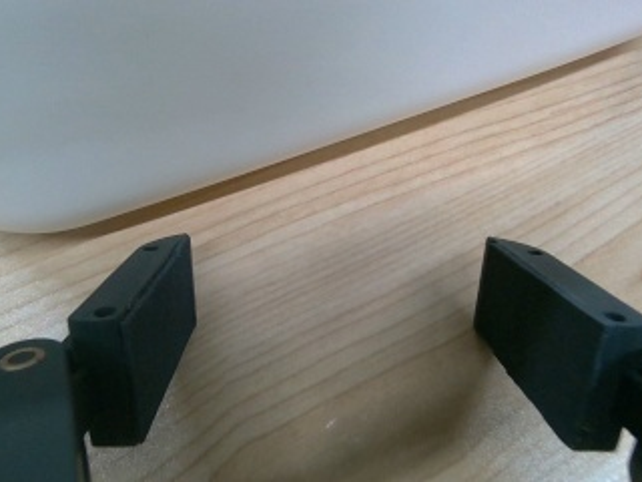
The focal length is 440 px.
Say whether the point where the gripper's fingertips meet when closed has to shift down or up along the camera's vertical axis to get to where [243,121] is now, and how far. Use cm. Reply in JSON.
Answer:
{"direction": "up", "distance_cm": 3.4}

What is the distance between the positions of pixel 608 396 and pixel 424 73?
3.24 inches

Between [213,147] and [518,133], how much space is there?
3.75 inches

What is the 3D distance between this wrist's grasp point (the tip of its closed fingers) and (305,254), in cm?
0.8

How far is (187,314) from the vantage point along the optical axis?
9.0 cm

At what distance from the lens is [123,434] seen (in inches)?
2.57

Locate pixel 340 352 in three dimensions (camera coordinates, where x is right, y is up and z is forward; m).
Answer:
(0.004, -0.026, 0.102)

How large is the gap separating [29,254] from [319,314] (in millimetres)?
78

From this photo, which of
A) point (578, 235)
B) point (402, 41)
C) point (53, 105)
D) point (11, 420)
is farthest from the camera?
point (578, 235)

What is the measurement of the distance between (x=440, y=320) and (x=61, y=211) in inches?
3.72

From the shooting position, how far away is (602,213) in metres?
0.126

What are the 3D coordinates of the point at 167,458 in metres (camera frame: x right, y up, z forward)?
(-0.032, -0.045, 0.088)

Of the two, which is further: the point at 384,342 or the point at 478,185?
the point at 478,185

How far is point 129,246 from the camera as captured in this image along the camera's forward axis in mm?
112

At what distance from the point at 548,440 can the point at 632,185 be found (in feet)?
0.265

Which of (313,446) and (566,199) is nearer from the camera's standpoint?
(313,446)

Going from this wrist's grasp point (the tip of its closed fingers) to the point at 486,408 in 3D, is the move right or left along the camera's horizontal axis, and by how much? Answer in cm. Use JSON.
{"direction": "right", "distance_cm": 3.3}

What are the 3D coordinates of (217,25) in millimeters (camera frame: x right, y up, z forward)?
(-19, 40, 79)

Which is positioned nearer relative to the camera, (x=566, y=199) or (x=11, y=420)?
(x=11, y=420)

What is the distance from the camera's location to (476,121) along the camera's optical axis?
141 mm

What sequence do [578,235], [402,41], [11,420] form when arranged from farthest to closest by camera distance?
[578,235]
[402,41]
[11,420]

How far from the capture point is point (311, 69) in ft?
0.316

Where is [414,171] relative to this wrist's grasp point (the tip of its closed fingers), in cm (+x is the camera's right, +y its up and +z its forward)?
(2.4, 2.7, 1.7)

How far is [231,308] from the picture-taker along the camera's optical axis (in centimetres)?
10.5

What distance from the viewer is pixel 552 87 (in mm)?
151

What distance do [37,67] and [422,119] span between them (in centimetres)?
10.6

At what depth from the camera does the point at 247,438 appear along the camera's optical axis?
0.091 m
